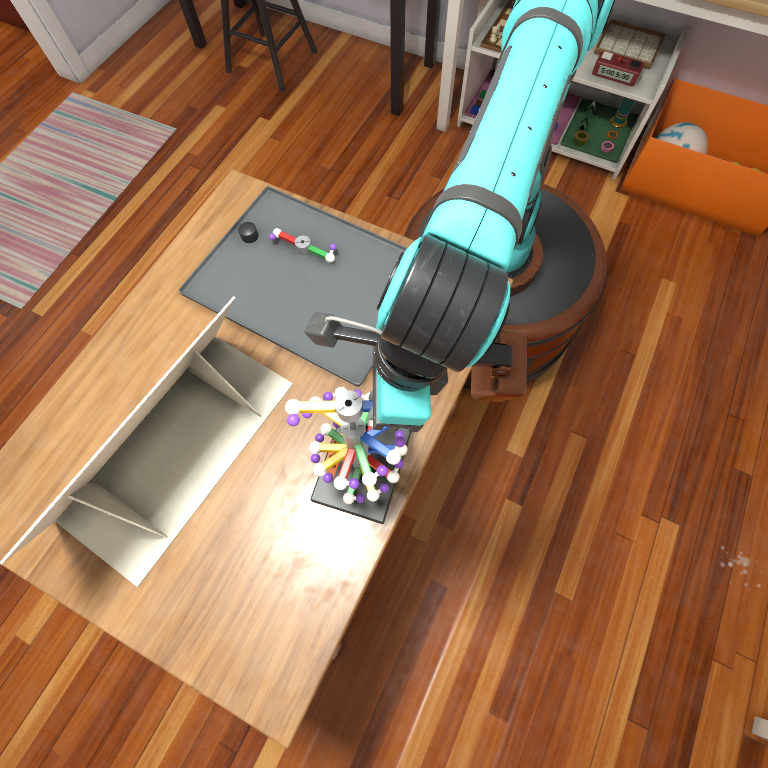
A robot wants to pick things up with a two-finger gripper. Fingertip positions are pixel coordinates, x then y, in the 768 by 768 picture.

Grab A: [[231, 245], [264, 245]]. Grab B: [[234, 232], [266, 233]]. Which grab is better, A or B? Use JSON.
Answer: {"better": "B", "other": "slips"}

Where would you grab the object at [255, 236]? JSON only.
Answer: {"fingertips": [[237, 239], [262, 230]]}

